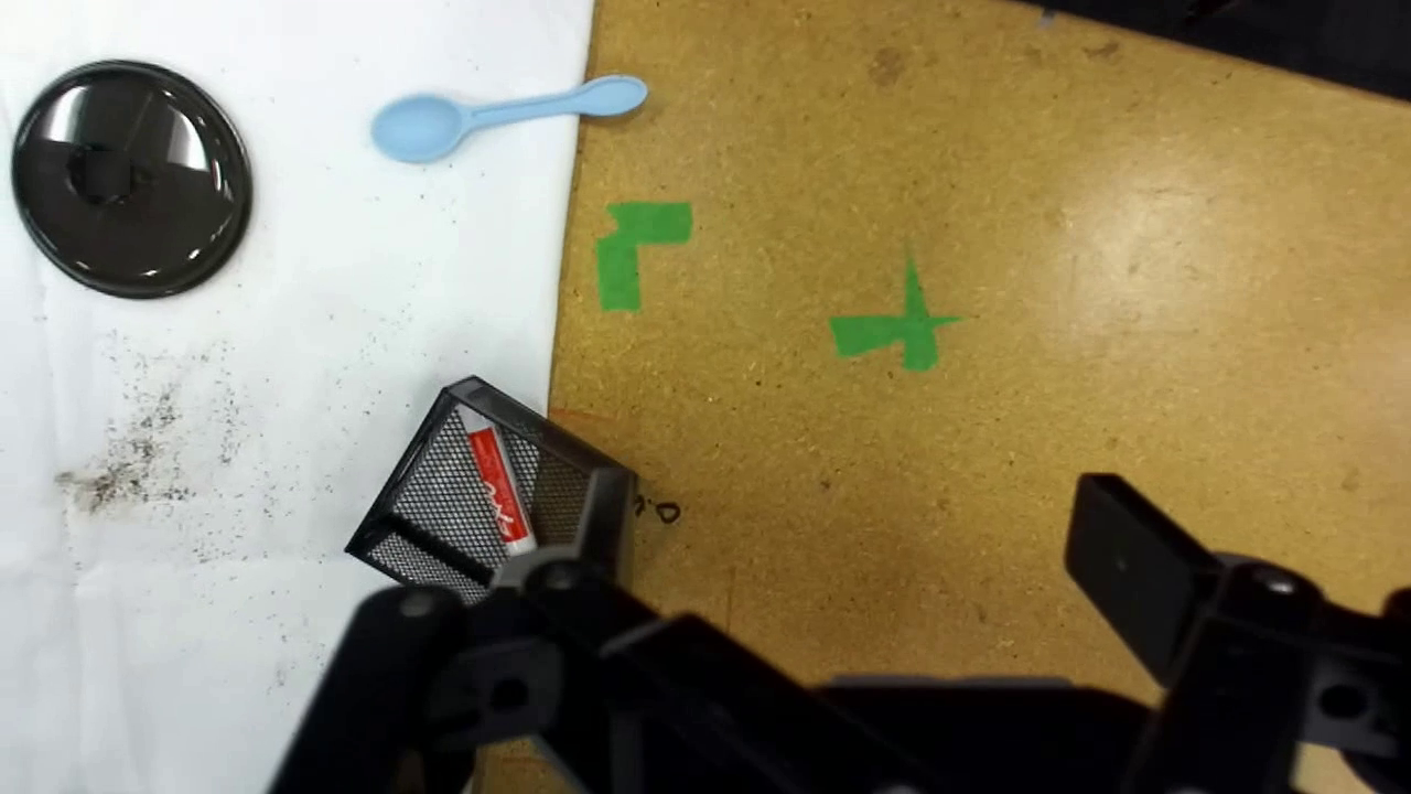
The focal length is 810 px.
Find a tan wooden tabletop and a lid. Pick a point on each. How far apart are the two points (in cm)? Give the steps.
Tan wooden tabletop: pixel (1103, 165), depth ≈ 44.8 cm
Lid: pixel (138, 226), depth ≈ 41.7 cm
Difference in the image plane ≈ 51.4 cm
Depth difference = 44.8 − 41.7 = 3.1 cm
Total distance = √(difference in the image plane² + depth difference²) = √(51.4² + 3.1²) = 51.5 cm
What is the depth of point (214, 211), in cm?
42.0
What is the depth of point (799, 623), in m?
0.481
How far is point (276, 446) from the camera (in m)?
0.451
